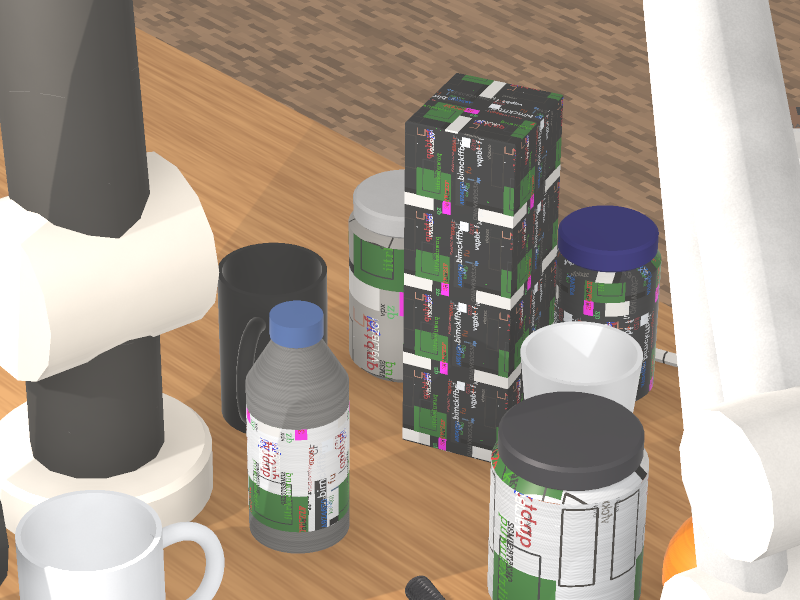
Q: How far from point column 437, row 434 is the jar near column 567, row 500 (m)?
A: Roughly 0.21 metres in a straight line.
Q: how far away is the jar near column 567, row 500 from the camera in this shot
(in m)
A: 1.42 metres or so.
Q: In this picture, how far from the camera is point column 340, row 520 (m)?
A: Its depth is about 1.54 metres.
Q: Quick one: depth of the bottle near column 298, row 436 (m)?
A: 1.49 metres or so.
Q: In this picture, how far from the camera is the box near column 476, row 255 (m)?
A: Depth: 1.54 metres.
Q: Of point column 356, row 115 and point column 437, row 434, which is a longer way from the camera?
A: It's point column 356, row 115.
